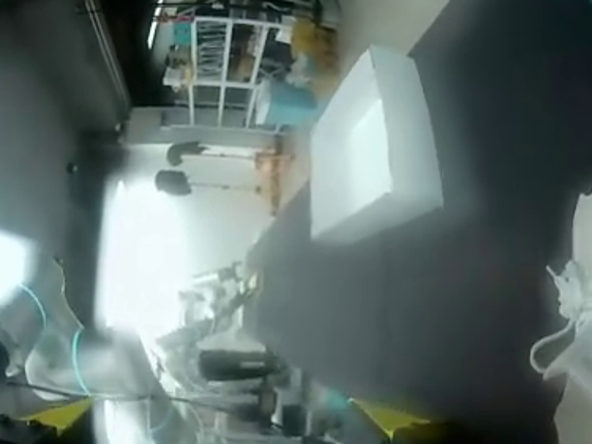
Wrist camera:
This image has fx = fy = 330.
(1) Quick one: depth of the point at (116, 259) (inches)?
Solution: The depth of the point at (116, 259) is 159.8 inches.
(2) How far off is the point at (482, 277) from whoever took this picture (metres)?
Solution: Relative to the camera, the point at (482, 277) sits at a depth of 0.391 metres.
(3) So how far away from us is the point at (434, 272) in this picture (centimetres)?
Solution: The depth of the point at (434, 272) is 49.6 centimetres.
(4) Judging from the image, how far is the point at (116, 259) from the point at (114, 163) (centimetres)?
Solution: The segment joining the point at (116, 259) and the point at (114, 163) has a length of 148.1 centimetres.
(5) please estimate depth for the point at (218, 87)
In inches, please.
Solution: The range from the camera to the point at (218, 87) is 172.2 inches.
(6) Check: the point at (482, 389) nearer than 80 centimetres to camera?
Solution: yes
